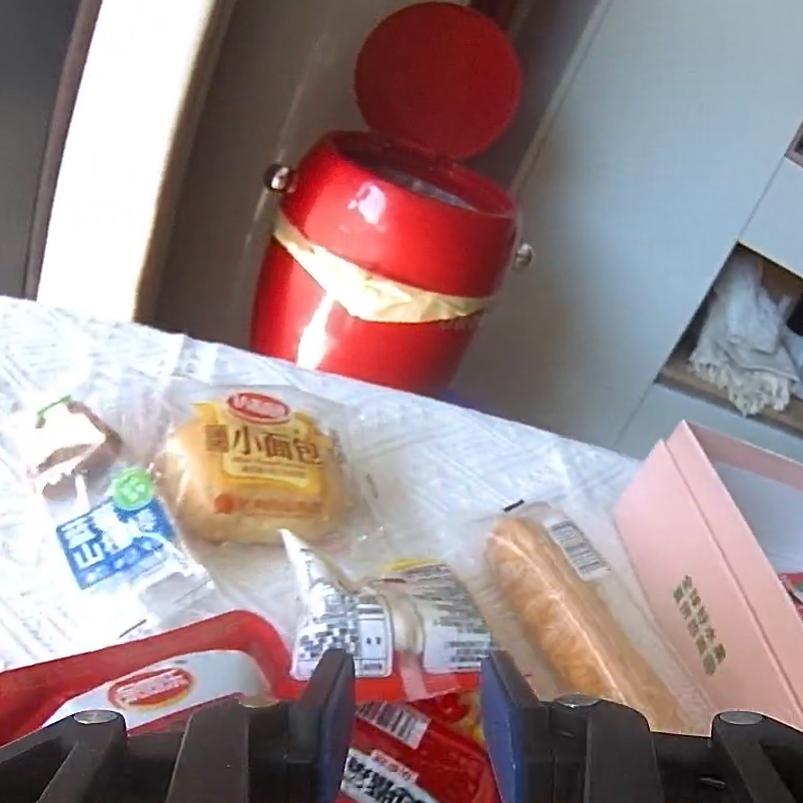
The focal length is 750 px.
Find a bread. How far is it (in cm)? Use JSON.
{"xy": [236, 475], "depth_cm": 25.4}
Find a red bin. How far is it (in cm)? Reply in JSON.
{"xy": [391, 251], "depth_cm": 67.0}
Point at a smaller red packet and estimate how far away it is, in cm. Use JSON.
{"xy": [418, 800], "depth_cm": 18.2}
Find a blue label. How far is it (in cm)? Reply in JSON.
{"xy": [113, 538], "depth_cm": 23.0}
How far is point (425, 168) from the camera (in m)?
0.796
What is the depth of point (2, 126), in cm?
57.1
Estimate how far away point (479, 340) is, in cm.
134.9
